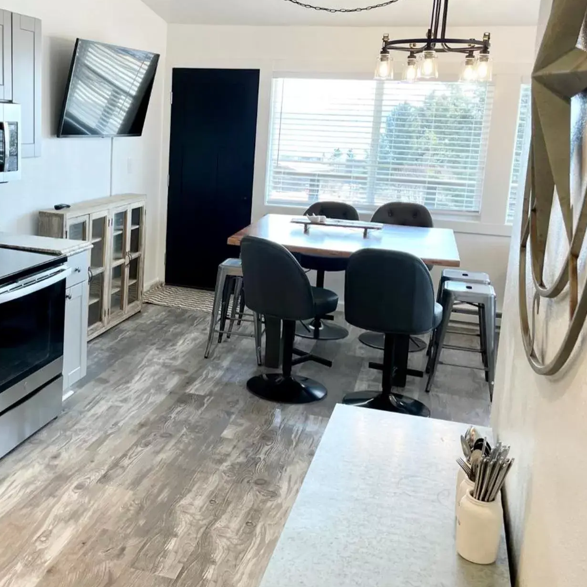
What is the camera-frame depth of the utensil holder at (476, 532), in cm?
129.2
